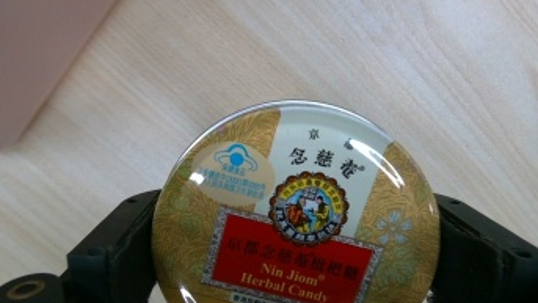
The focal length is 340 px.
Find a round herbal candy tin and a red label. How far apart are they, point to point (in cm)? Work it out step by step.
Round herbal candy tin: pixel (297, 222), depth ≈ 6.9 cm
Red label: pixel (314, 275), depth ≈ 7.2 cm
Difference in the image plane ≈ 1.2 cm
Depth difference = 7.2 − 6.9 = 0.3 cm
Total distance = √(difference in the image plane² + depth difference²) = √(1.2² + 0.3²) = 1.2 cm
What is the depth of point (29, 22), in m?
0.100
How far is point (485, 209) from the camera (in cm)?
16.3
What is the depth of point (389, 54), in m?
0.145
